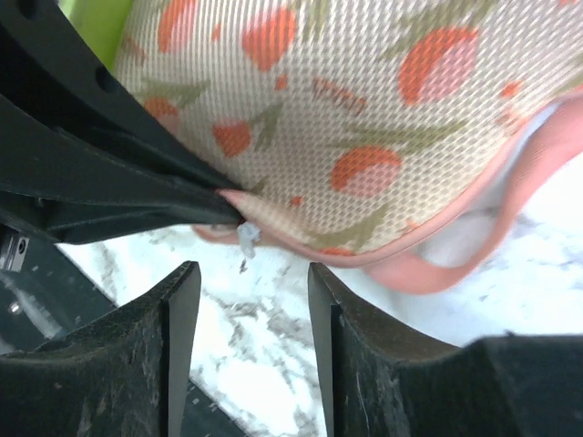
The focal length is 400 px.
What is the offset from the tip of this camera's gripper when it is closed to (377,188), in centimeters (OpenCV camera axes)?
(4.9, -3.1, 1.1)

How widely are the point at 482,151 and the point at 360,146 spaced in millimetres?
43

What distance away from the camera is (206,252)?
0.806 feet

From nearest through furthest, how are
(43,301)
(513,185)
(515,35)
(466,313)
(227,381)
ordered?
(515,35) → (513,185) → (466,313) → (227,381) → (43,301)

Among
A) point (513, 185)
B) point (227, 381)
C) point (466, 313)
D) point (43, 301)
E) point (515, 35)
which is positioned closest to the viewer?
point (515, 35)

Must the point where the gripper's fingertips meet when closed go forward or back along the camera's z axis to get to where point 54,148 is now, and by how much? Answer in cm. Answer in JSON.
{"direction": "back", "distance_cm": 4.4}

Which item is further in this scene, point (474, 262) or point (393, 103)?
point (474, 262)

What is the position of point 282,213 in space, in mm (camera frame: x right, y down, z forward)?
(-4, -2, 172)

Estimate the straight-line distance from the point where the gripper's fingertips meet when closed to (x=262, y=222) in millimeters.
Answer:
28

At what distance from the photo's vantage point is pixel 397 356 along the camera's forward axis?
0.208 feet

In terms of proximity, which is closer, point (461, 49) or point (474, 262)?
point (461, 49)

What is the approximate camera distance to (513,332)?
0.184m

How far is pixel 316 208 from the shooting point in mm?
170

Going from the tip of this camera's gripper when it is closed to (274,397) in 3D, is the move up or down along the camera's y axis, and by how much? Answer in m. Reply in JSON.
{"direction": "down", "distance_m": 0.090}

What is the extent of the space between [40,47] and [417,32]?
0.116 metres

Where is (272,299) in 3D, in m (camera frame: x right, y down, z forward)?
(-0.011, 0.048, 0.231)

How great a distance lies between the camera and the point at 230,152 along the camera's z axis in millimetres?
177

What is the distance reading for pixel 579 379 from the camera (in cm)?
3.3

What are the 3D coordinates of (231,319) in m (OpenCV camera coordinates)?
(-0.038, 0.063, 0.244)

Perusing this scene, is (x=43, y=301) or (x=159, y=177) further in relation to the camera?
(x=43, y=301)

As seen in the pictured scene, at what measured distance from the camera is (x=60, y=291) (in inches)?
12.03

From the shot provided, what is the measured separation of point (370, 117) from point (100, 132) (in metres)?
0.096

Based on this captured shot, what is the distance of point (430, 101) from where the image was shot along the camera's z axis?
0.144m

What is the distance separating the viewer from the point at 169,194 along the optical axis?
14.4 centimetres

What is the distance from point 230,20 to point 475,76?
93mm

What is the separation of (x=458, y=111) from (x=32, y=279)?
13.39 inches

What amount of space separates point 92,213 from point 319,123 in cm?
9.6
